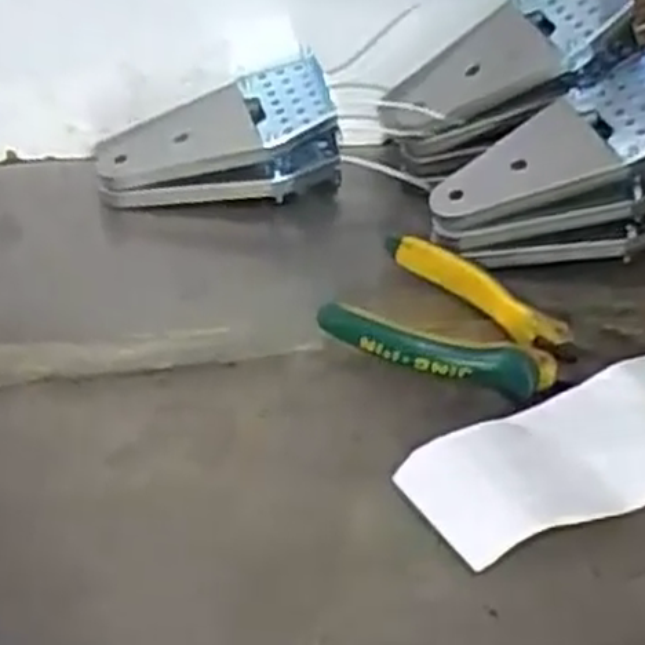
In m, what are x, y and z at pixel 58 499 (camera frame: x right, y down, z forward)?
(-0.109, 0.073, 0.415)

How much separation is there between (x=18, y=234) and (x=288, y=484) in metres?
0.247

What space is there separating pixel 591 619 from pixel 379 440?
11.2cm

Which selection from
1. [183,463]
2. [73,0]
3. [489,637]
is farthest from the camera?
[73,0]

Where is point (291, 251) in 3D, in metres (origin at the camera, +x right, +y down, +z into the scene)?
(-0.018, -0.040, 0.571)

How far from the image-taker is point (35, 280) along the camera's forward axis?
1.853 ft

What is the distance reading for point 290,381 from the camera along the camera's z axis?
1.557 ft

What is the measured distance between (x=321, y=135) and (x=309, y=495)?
0.219 meters

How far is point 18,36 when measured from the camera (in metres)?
0.545

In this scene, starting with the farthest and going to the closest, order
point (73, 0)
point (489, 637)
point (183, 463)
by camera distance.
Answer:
point (73, 0)
point (183, 463)
point (489, 637)

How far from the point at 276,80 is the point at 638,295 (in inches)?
9.16

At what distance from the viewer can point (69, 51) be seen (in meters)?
0.549

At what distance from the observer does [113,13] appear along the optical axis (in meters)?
0.544

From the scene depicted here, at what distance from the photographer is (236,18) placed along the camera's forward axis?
0.553m

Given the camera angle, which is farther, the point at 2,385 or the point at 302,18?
the point at 302,18

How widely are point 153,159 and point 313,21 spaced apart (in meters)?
0.118

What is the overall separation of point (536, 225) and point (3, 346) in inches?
10.94

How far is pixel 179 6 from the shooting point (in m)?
0.543

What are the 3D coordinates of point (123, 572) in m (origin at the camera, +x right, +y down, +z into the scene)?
(-0.077, 0.097, 0.392)

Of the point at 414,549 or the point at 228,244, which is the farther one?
the point at 228,244

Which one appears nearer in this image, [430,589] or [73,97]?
[430,589]

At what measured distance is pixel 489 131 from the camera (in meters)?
0.565

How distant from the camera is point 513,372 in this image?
18.47 inches
